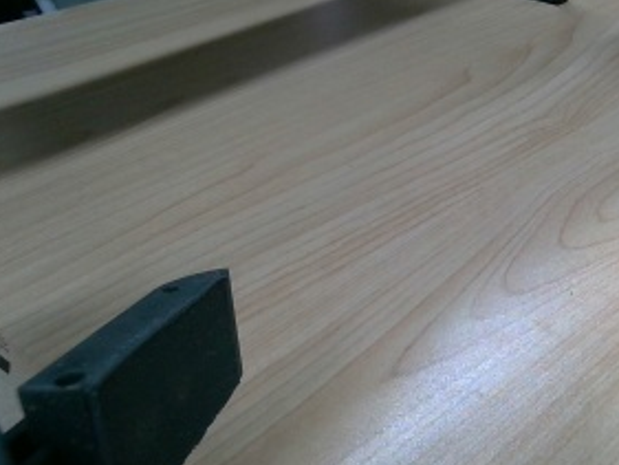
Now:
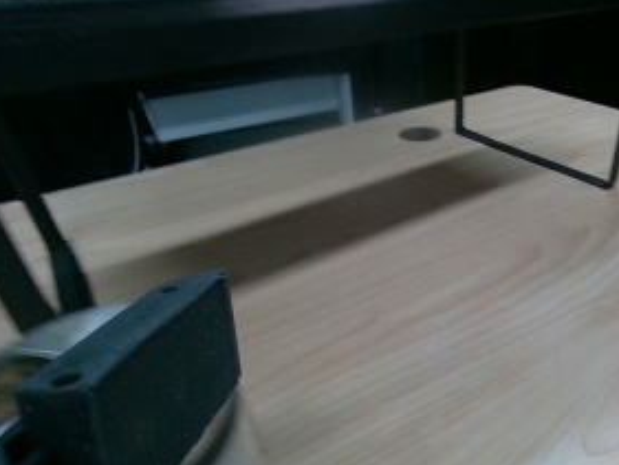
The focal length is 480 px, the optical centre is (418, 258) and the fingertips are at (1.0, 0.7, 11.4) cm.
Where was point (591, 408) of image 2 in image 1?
[518, 241]
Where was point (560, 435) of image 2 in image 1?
[475, 274]
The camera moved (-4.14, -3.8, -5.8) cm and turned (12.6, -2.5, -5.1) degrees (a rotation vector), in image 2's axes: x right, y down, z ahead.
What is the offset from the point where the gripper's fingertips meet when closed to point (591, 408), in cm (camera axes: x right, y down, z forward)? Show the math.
Same point in image 1: (518, 241)
Lens distortion: small
Corrected for the turn = (518, 241) rotated by (-12.6, 2.5, 5.1) degrees = (539, 358)
Parallax in x = 539 - 591 = -52 px
Pixels from centre = 539 - 418 = 121 px
Depth = (focal length * move right - pixels from centre * move ahead) / parallax = (480 * (-4.14) - 121 * (-5.8)) / (-52) = (-1987.2 - (-701.8)) / (-52) = -1285.4 / (-52) = 24.7 cm
Right of the camera = (x - centre x) * depth / focal length = (591 - 418) * 24.7 / 480 = 8.9 cm
Down from the camera = (y - centre y) * depth / focal length = (408 - 258) * 24.7 / 480 = 7.7 cm
From the fingertips = (right, down, depth) - fingertips = (8.9, 7.7, 24.7) - (1.0, 0.7, 11.4) = (7.9, 7.0, 13.3) cm
Would closing now pinch that exact spot? no
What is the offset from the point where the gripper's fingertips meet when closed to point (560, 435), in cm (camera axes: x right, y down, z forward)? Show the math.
Same point in image 1: (475, 274)
Lens distortion: small
Corrected for the turn = (475, 274) rotated by (-12.6, 2.5, 5.1) degrees = (492, 389)
Parallax in x = 492 - 560 = -68 px
Pixels from centre = 492 - 418 = 74 px
Depth = (focal length * move right - pixels from centre * move ahead) / parallax = (480 * (-4.14) - 74 * (-5.8)) / (-68) = (-1987.2 - (-429.2)) / (-68) = -1558 / (-68) = 22.9 cm
Right of the camera = (x - centre x) * depth / focal length = (560 - 418) * 22.9 / 480 = 6.8 cm
Down from the camera = (y - centre y) * depth / focal length = (435 - 258) * 22.9 / 480 = 8.4 cm
From the fingertips = (right, down, depth) - fingertips = (6.8, 8.4, 22.9) - (1.0, 0.7, 11.4) = (5.8, 7.7, 11.5) cm
Would closing now pinch that exact spot? no
